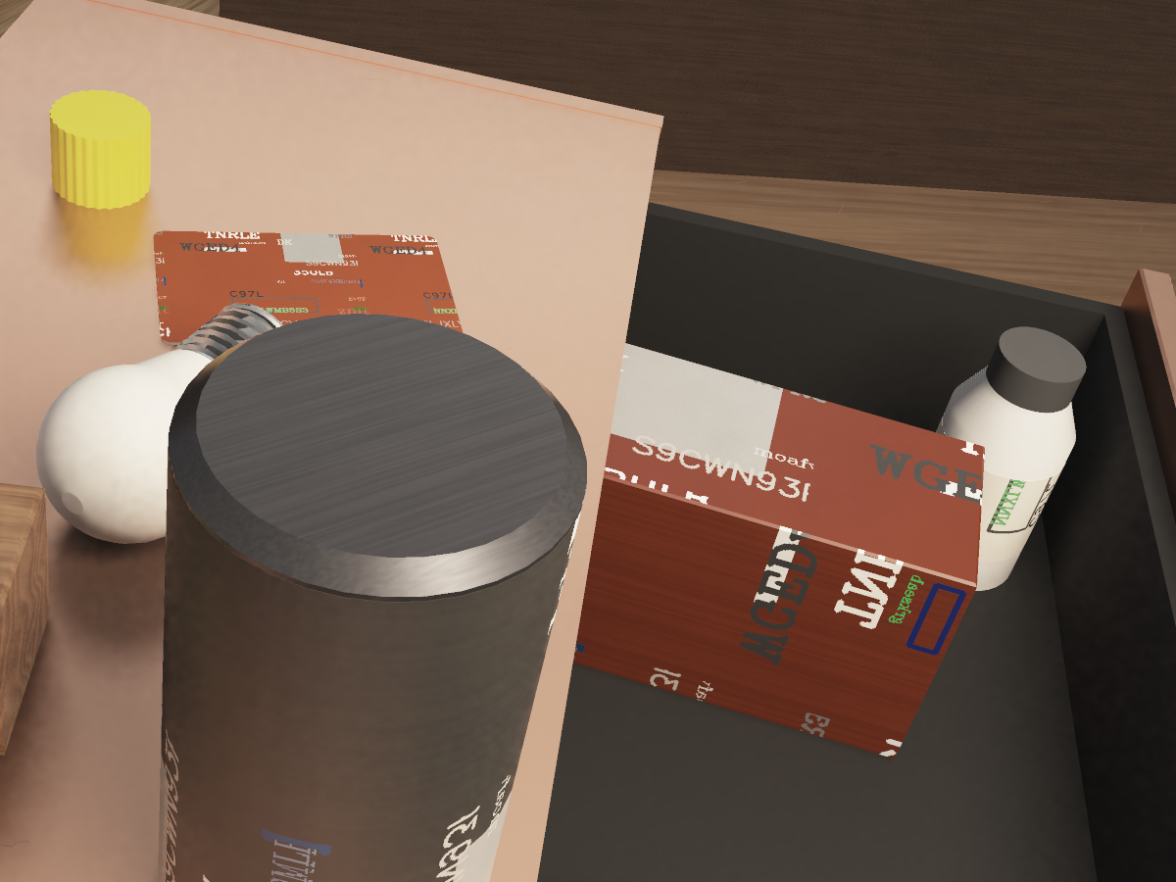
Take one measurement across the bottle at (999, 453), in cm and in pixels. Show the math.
Real span ≈ 4.3 cm
Edge pixels: (940, 424), (1055, 481)
Span in pixels = √((1055 - 940)² + (481 - 424)²) = 128 px
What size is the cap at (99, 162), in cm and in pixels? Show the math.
Real span ≈ 3.7 cm
Edge pixels: (99, 90), (99, 208)
Span in pixels = 208 - 90 = 118 px
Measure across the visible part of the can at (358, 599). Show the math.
Real span ≈ 6.2 cm
Edge pixels: (165, 595), (557, 604)
Span in pixels = √((557 - 165)² + (604 - 595)²) = 392 px
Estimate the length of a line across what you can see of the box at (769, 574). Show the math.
Real span ≈ 10.3 cm
Edge pixels: (730, 709), (820, 399)
Span in pixels = √((820 - 730)² + (709 - 399)²) = 323 px
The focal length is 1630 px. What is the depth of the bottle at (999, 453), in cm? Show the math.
Depth = focal length · real span / span in pixels = 1630 · 4.3 / 128 = 54.8 cm
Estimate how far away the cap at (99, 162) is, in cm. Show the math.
Depth = focal length · real span / span in pixels = 1630 · 3.7 / 118 = 51.1 cm
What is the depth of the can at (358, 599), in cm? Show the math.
Depth = focal length · real span / span in pixels = 1630 · 6.2 / 392 = 25.8 cm
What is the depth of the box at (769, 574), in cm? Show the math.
Depth = focal length · real span / span in pixels = 1630 · 10.3 / 323 = 52.0 cm
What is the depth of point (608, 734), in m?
0.508
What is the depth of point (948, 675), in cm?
55.4
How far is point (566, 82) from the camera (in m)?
2.911
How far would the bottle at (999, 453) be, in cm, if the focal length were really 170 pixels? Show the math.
Depth = focal length · real span / span in pixels = 170 · 4.3 / 128 = 5.7 cm
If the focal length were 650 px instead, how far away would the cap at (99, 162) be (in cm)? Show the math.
Depth = focal length · real span / span in pixels = 650 · 3.7 / 118 = 20.4 cm
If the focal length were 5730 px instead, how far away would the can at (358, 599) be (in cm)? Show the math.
Depth = focal length · real span / span in pixels = 5730 · 6.2 / 392 = 90.6 cm
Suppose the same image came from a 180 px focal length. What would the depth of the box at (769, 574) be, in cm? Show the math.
Depth = focal length · real span / span in pixels = 180 · 10.3 / 323 = 5.7 cm
